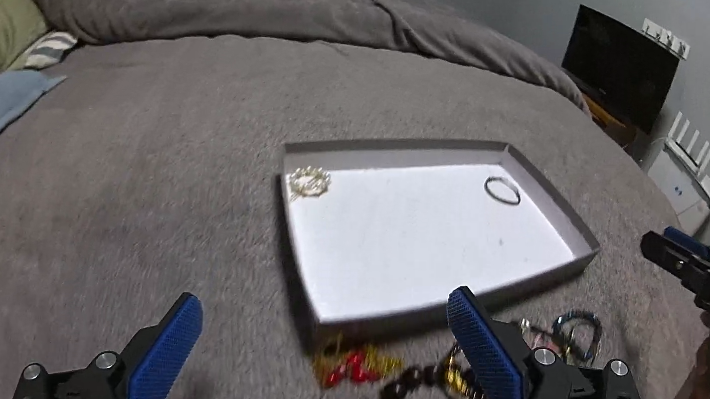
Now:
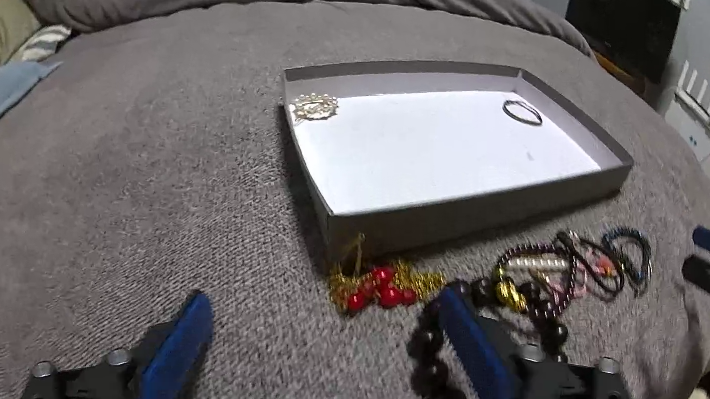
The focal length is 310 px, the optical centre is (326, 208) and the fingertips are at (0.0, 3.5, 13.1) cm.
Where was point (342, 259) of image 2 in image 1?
[325, 345]
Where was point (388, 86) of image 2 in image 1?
[380, 160]
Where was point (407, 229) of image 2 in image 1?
[378, 327]
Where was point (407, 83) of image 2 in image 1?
[398, 158]
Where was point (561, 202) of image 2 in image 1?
[518, 295]
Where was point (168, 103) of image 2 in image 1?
[172, 157]
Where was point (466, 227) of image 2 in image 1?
[429, 320]
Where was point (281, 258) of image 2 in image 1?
[275, 338]
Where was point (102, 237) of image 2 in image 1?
[116, 298]
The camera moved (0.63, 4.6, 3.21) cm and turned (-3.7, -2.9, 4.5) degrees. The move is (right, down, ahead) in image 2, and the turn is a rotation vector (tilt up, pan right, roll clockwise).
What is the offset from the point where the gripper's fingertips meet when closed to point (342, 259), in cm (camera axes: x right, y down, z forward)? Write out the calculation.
In image 1: (325, 345)
Lens distortion: too large to triangulate
Depth by eye ≈ 14.7 cm
Right of the camera = (x - centre x) × depth / focal length = (342 - 326) × 14.7 / 310 = 0.8 cm
Down from the camera = (y - centre y) × depth / focal length = (259 - 208) × 14.7 / 310 = 2.4 cm
Offset = (right, down, depth) - fingertips = (0.8, 2.4, 14.7) - (0.0, 3.5, 13.1) = (0.8, -1.1, 1.6) cm
Between the fingers? no
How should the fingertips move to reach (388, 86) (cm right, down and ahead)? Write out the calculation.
In image 1: (380, 160)
Lens distortion: too large to triangulate
Depth by eye ≈ 28.6 cm
Right of the camera ≈ 6.2 cm
Down from the camera ≈ -12.1 cm
Offset = (right, down, depth) - fingertips = (6.2, -12.1, 28.6) - (0.0, 3.5, 13.1) = (6.2, -15.6, 15.5) cm
Between the fingers? no
